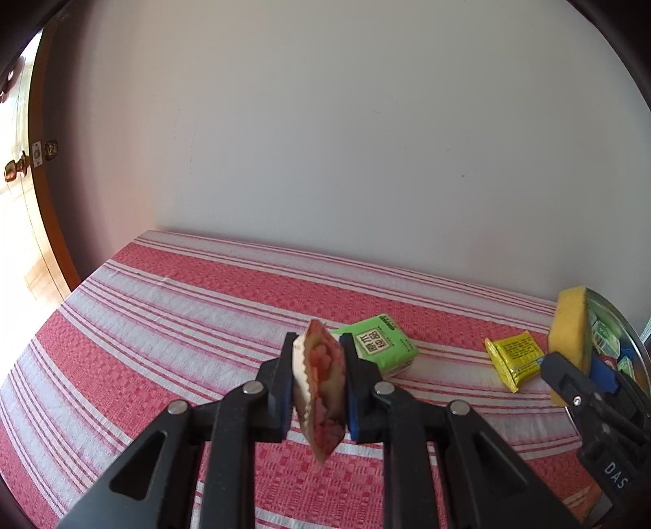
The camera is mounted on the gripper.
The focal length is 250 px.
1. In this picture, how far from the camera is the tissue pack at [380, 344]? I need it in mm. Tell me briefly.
The tissue pack at [380, 344] sits 177 mm from the camera.
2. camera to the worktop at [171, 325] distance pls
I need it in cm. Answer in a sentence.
From where the picture was taken, the worktop at [171, 325] is about 20.4 cm away.
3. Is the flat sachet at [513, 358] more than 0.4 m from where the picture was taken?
No.
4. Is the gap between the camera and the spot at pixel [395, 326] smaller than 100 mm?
No.
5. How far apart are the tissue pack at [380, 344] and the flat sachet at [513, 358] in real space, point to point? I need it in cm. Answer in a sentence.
The straight-line distance between the tissue pack at [380, 344] and the flat sachet at [513, 358] is 14.0 cm.
